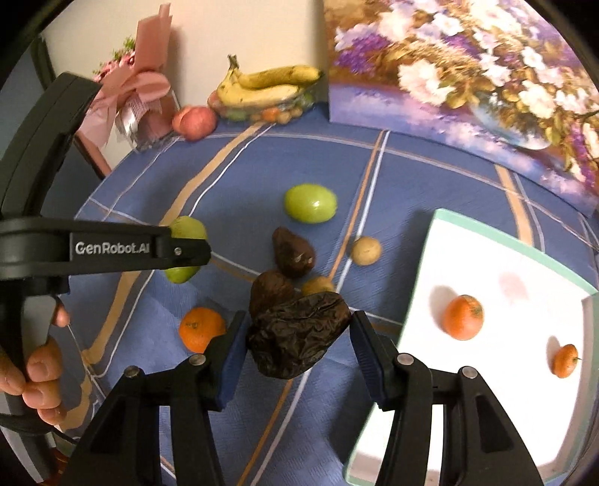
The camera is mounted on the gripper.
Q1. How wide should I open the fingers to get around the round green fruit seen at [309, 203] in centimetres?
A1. 4.9 cm.

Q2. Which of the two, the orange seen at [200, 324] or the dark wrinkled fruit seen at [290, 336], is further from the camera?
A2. The orange.

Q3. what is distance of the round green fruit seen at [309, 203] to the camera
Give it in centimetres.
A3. 20.7 cm.

